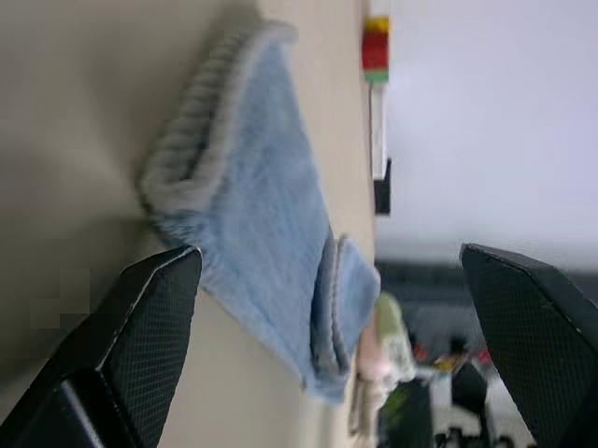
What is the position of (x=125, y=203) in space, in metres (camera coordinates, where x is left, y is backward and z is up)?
(0.039, -0.082, 0.005)

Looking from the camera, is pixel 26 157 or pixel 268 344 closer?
pixel 26 157

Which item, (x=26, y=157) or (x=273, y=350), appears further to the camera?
(x=273, y=350)

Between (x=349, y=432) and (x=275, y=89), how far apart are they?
635mm

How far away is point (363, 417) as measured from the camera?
628mm

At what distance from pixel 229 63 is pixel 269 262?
7.8 cm

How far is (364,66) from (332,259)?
41.4 centimetres

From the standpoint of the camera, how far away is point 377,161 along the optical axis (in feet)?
2.422

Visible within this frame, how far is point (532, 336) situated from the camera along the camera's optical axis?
70mm

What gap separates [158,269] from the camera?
7.4cm

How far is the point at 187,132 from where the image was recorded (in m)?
0.092

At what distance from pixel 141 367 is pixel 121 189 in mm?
38

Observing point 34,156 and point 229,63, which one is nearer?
point 34,156

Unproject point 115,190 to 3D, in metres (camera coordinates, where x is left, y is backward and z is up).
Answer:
(0.039, -0.079, 0.008)

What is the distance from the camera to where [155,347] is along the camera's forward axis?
0.224ft

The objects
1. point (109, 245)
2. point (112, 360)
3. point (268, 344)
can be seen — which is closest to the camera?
point (112, 360)

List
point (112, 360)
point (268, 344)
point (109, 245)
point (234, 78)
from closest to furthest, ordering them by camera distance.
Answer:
point (112, 360) → point (109, 245) → point (234, 78) → point (268, 344)

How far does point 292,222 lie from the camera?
0.177 m

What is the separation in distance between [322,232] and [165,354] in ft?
0.582

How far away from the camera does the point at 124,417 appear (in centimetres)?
5.9

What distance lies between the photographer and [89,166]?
72 millimetres

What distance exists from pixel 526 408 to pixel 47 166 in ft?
0.330

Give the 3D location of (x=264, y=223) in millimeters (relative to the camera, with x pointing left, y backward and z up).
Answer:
(12, -134, 1)
